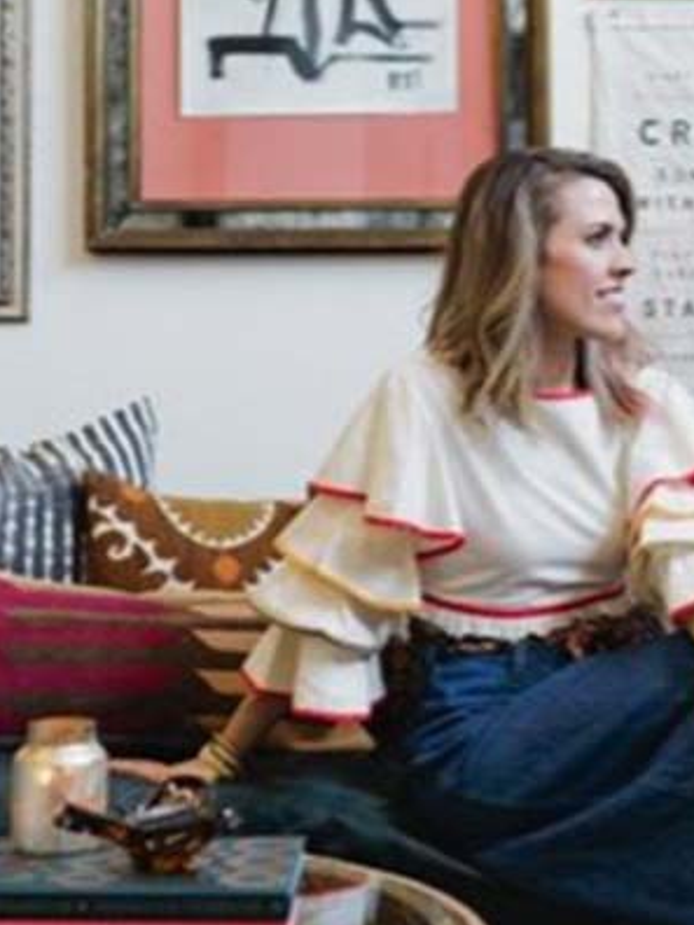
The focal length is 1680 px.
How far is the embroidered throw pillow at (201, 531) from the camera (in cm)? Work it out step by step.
Opposite edges: (81, 487), (293, 516)
True size ≈ 28.6 cm
Size in pixels = √((293 − 81)² + (516 − 487)²) = 214 px
Distance from the camera = focal length × true size ÷ size in pixels = 1680 × 28.6 ÷ 214 = 224.5 cm
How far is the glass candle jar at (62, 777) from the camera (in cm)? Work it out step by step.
Opposite edges: (59, 716), (59, 853)
True size ≈ 11.2 cm
Size in pixels = 853 − 716 = 137 px
Distance from the camera = focal length × true size ÷ size in pixels = 1680 × 11.2 ÷ 137 = 137.3 cm
